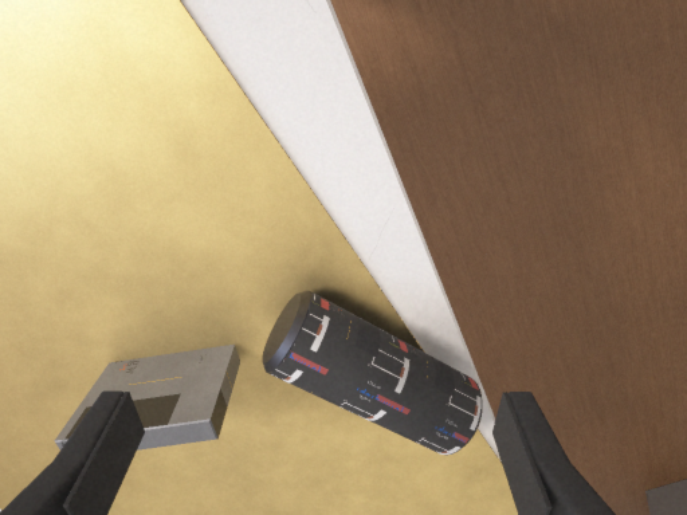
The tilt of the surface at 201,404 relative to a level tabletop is 90 deg.
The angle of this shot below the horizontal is 64 deg.
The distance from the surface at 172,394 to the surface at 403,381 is 135 mm.
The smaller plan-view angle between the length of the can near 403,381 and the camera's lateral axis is 33 deg.
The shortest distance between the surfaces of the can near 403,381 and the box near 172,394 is 25 mm.
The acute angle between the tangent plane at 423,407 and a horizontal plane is 24 deg.
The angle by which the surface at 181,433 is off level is 0 deg.
